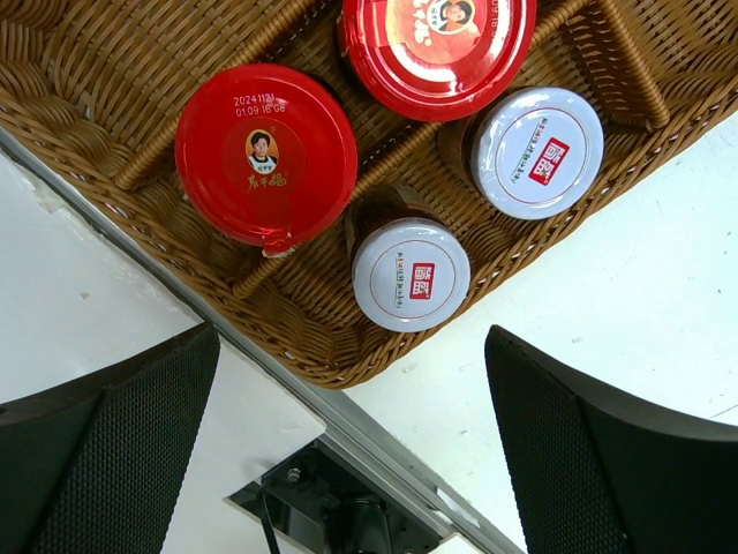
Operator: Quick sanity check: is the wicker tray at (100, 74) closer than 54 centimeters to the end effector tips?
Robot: yes
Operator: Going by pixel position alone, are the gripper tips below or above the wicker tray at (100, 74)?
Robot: below
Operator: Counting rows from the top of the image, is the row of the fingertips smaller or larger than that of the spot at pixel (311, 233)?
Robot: larger
